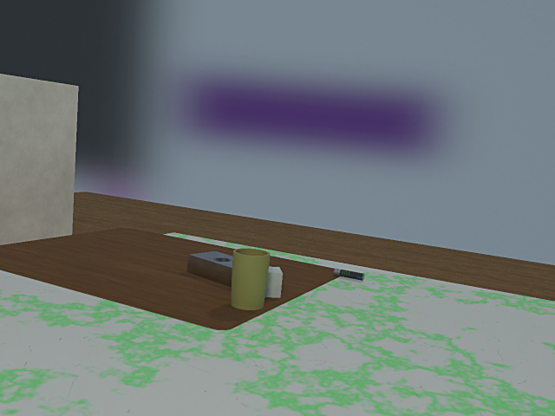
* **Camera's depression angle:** 7 degrees
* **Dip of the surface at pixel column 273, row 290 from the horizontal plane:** 90 degrees
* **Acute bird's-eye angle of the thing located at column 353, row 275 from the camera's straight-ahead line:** 65 degrees
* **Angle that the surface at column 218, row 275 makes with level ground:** 90 degrees
